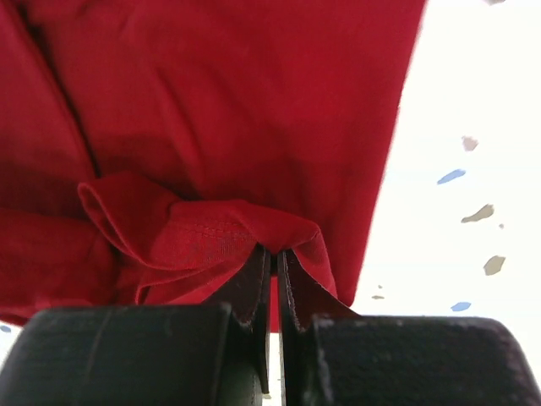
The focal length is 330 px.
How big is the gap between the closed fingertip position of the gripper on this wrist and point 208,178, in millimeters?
55

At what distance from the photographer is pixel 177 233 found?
6.11 inches

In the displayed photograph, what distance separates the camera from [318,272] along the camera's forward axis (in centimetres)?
16.5

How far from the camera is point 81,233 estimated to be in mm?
180

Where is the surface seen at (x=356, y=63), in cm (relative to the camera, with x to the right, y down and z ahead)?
(3.3, -6.1, 13.9)

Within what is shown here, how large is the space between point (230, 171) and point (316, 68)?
0.215ft

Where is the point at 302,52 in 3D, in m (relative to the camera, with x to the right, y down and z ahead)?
(0.010, -0.065, 0.138)

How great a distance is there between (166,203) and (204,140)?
3.8 cm

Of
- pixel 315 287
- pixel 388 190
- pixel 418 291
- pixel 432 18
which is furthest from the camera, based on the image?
pixel 418 291

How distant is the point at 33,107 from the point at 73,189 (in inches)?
1.84

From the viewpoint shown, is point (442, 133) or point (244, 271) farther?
point (442, 133)

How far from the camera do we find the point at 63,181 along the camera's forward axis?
0.187m

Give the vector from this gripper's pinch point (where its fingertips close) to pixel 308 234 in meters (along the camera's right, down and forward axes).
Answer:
(0.015, -0.007, -0.008)

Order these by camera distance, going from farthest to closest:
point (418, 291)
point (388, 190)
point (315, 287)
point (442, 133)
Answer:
point (418, 291) → point (388, 190) → point (442, 133) → point (315, 287)

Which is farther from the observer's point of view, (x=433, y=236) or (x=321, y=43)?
(x=433, y=236)

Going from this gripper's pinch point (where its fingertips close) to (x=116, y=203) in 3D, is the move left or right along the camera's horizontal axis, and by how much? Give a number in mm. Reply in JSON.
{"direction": "left", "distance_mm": 75}

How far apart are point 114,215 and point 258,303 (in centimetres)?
10.4

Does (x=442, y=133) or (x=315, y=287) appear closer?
(x=315, y=287)

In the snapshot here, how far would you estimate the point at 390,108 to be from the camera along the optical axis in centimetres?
14.9

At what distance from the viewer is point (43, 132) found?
0.171 meters

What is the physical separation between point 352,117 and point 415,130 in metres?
0.034

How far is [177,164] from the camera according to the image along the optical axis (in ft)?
0.578

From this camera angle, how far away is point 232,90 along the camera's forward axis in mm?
151

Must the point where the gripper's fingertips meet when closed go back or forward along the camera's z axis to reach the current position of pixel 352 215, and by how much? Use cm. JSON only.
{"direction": "forward", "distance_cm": 3.3}

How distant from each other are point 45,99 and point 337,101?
14.0 centimetres

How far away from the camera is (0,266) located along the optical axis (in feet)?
0.523

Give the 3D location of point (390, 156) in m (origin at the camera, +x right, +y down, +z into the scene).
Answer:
(0.058, -0.027, 0.171)
